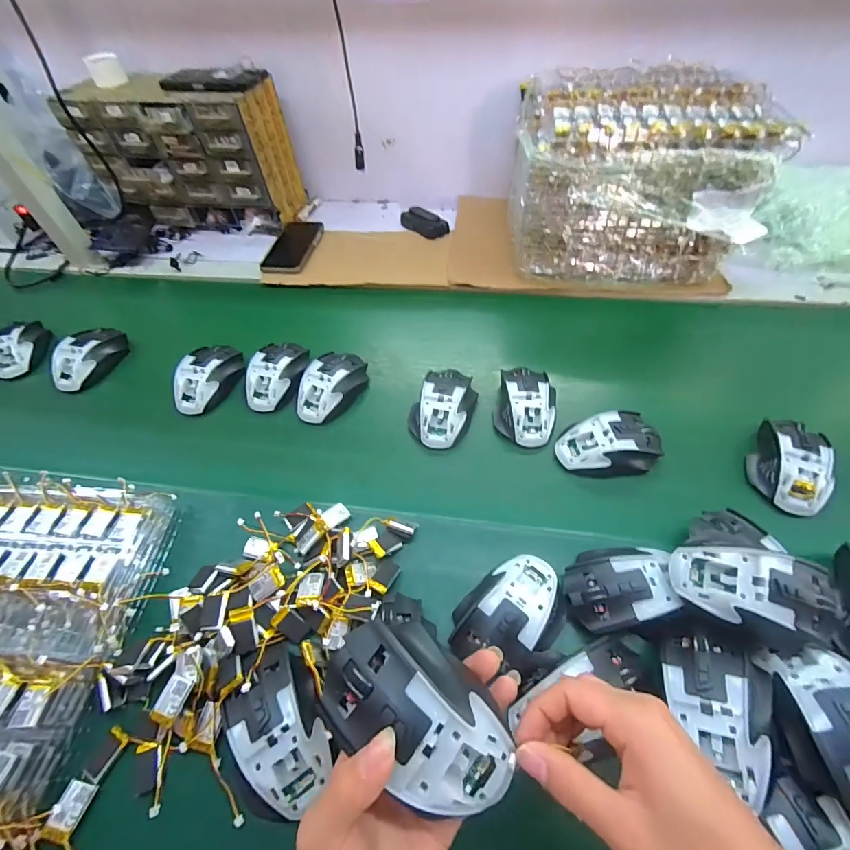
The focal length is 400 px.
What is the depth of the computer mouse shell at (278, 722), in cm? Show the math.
Edge pixels: (258, 670), (303, 815)
Real span: about 11.7 cm
Span in the image = sqrt((303 - 258)^2 + (815 - 670)^2) = 152 px
Depth = focal length * real span / span in the image = 400 * 11.7 / 152 = 30.8 cm
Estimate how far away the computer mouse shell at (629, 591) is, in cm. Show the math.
Edge pixels: (564, 601), (682, 601)
Real span: about 10.4 cm
Span in the image = 682 - 564 = 118 px
Depth = focal length * real span / span in the image = 400 * 10.4 / 118 = 35.3 cm
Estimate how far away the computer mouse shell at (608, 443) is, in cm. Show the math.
Edge pixels: (554, 446), (661, 442)
Real span: about 12.1 cm
Span in the image = sqrt((661 - 554)^2 + (446 - 442)^2) = 107 px
Depth = focal length * real span / span in the image = 400 * 12.1 / 107 = 45.2 cm
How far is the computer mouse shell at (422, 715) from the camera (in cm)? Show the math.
Edge pixels: (340, 647), (500, 800)
Real span: about 12.6 cm
Span in the image = sqrt((500 - 340)^2 + (800 - 647)^2) = 221 px
Depth = focal length * real span / span in the image = 400 * 12.6 / 221 = 22.8 cm
